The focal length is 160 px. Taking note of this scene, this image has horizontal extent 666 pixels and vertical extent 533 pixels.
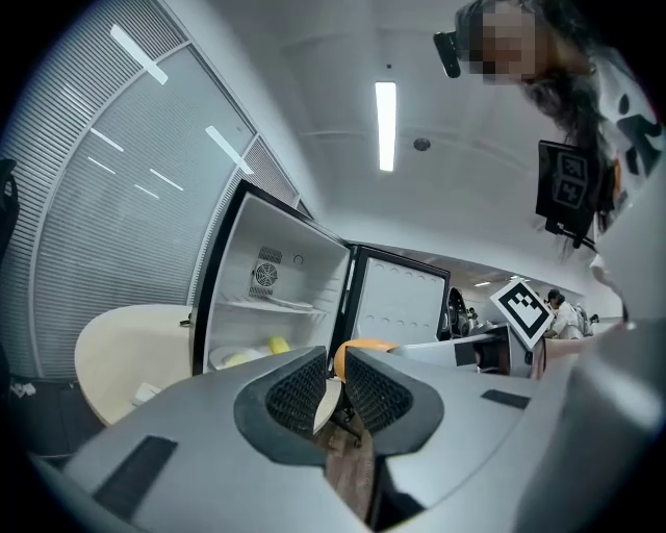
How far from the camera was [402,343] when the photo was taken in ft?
1.646

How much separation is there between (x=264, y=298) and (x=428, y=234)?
2.826 metres

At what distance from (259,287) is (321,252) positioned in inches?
10.08

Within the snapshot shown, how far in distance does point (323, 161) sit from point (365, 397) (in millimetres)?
2968

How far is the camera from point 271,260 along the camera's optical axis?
0.546m

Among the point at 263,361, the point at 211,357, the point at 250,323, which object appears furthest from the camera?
the point at 250,323

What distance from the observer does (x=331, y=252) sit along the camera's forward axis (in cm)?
56.2

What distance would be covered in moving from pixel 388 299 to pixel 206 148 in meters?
1.562

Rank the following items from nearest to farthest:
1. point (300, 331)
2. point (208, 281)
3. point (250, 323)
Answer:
point (208, 281) < point (250, 323) < point (300, 331)

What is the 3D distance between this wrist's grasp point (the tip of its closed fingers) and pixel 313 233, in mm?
370

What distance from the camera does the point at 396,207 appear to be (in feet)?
8.979

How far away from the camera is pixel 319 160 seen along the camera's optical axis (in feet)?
7.728

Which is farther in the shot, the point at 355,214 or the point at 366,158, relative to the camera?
the point at 355,214

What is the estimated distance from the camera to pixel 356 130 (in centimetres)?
170.7

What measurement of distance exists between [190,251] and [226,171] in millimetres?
731

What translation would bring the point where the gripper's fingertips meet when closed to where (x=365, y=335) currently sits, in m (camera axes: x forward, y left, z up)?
(0.381, -0.096, -0.174)

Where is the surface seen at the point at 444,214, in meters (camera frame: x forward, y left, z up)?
(2.442, -2.010, 0.954)

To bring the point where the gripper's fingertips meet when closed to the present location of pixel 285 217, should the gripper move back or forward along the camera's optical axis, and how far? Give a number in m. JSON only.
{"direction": "forward", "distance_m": 0.255}

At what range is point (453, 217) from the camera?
2.390 metres

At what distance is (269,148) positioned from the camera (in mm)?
1415

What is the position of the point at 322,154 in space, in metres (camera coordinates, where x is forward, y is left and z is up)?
(2.219, 0.200, 1.825)

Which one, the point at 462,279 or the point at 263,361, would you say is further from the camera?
the point at 462,279

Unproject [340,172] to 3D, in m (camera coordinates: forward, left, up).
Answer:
(2.556, -0.114, 1.700)

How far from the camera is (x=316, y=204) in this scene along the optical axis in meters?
2.813

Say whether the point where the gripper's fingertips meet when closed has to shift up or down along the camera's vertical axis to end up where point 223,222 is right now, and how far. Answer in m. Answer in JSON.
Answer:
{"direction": "up", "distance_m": 0.141}

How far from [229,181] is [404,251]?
272.2 centimetres

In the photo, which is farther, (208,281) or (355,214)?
(355,214)
